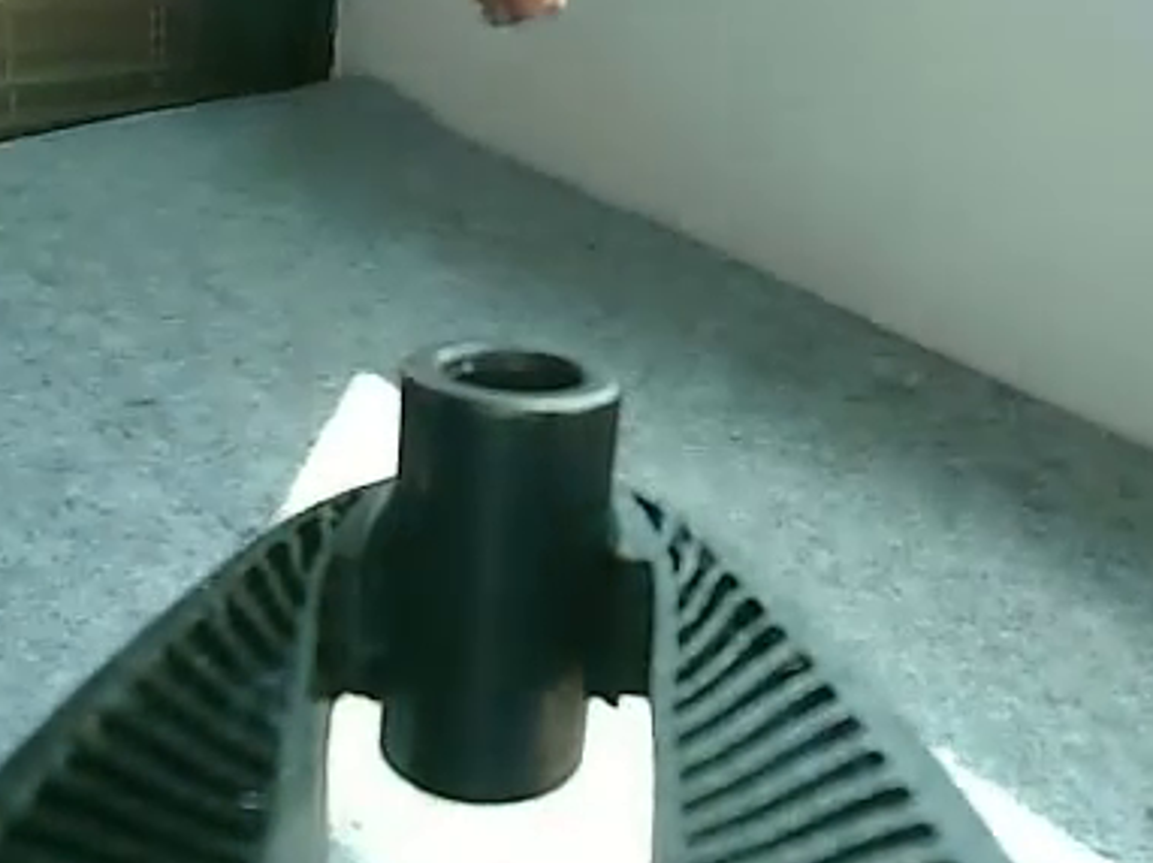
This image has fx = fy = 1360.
Q: In the real world, how wide is the black sleeve? A rough figure will do.
A: I'd put it at 0.02 metres.
Q: Whats the length of the black sleeve
A rough figure will do.
A: I'd guess 0.04 metres.
Q: I want to know how far the black sleeve is from the camera. A rough figure will do.
A: It's roughly 0.11 metres from the lens.
